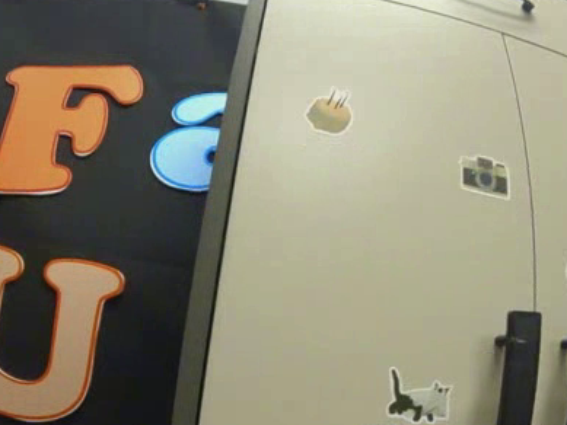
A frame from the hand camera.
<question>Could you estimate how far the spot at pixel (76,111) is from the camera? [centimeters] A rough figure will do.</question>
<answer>About 81 centimeters.</answer>
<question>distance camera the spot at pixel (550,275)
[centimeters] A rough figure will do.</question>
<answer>About 35 centimeters.</answer>
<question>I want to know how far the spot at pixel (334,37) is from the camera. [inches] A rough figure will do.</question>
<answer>About 16 inches.</answer>
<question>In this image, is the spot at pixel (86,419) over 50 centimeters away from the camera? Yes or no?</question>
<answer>Yes.</answer>
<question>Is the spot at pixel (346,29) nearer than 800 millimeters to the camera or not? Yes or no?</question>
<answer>Yes.</answer>
